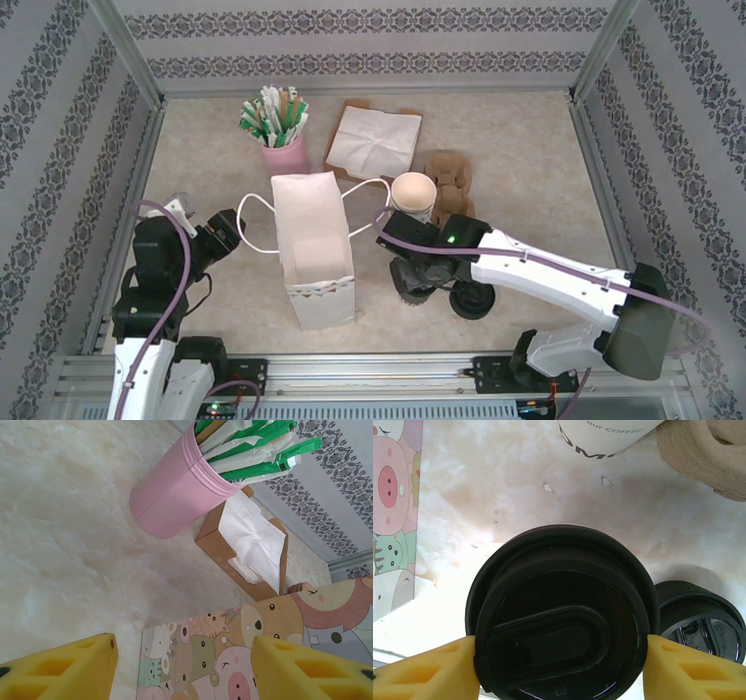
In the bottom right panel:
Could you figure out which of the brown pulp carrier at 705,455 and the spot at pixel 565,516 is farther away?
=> spot at pixel 565,516
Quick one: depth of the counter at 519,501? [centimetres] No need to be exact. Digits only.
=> 20
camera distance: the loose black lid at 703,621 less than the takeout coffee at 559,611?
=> Nope.
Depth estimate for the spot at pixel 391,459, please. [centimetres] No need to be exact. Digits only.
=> 16
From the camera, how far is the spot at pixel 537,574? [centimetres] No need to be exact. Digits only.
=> 8
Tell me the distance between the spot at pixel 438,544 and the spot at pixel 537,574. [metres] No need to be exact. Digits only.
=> 0.16
